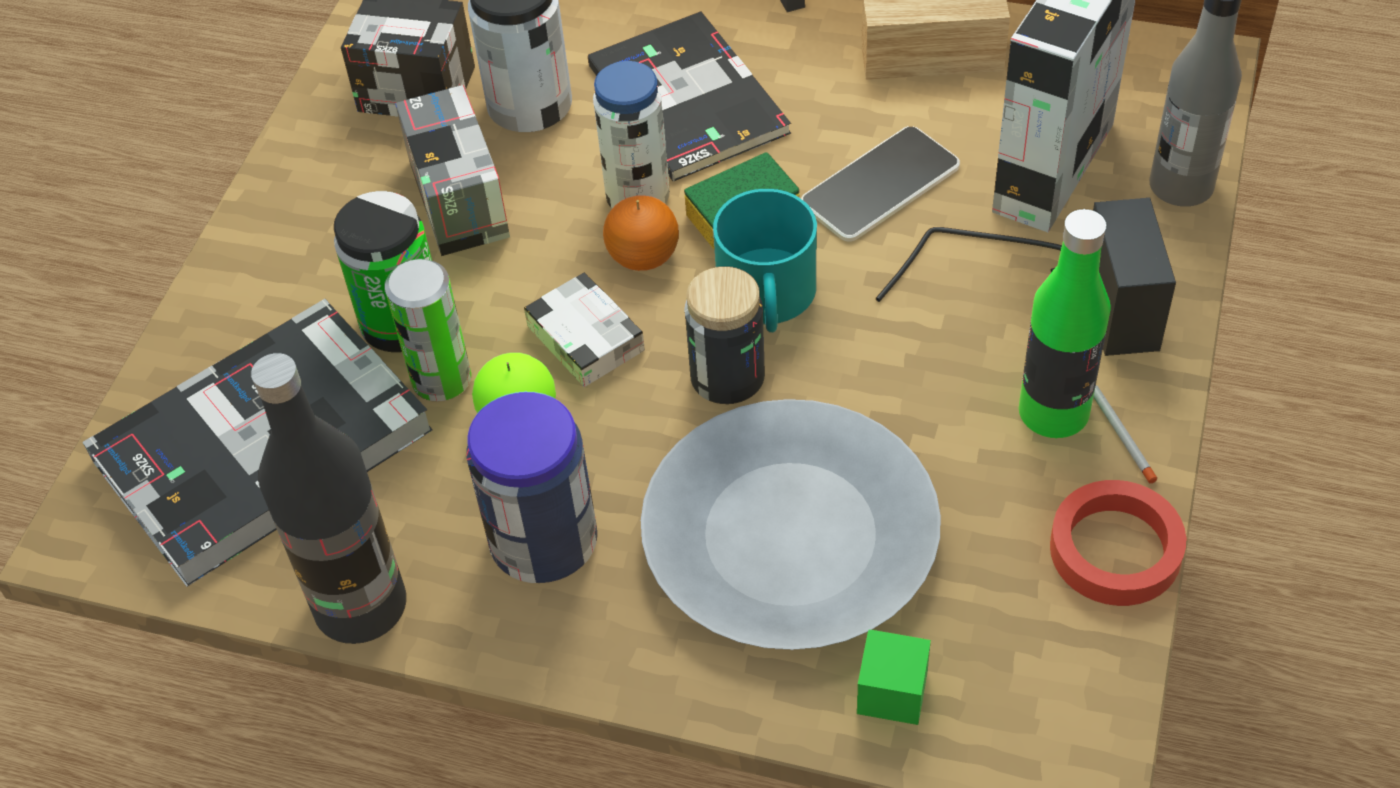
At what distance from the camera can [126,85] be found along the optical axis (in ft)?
10.553

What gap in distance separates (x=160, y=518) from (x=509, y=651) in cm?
31.4

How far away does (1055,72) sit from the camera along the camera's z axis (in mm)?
1554

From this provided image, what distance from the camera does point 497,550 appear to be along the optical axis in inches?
58.08

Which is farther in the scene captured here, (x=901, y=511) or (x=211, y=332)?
(x=211, y=332)

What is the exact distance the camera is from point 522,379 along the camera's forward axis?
1.546 metres

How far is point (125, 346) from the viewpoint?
2.853m

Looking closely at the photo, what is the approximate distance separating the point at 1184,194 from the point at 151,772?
151.2cm

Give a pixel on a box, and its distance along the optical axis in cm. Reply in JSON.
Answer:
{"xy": [453, 170], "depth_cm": 167.6}

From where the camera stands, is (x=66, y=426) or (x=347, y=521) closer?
(x=347, y=521)

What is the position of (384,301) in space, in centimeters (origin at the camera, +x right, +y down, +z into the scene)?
(-27.0, -7.9, 158.9)

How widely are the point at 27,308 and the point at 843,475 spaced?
181.5 centimetres

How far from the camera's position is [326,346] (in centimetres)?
162.2

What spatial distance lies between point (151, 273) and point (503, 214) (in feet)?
4.654

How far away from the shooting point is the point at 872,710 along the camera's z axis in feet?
4.597

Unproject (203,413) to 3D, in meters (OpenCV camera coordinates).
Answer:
(-0.423, 0.017, 1.583)

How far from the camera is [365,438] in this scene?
1.558m

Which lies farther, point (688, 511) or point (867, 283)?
point (867, 283)
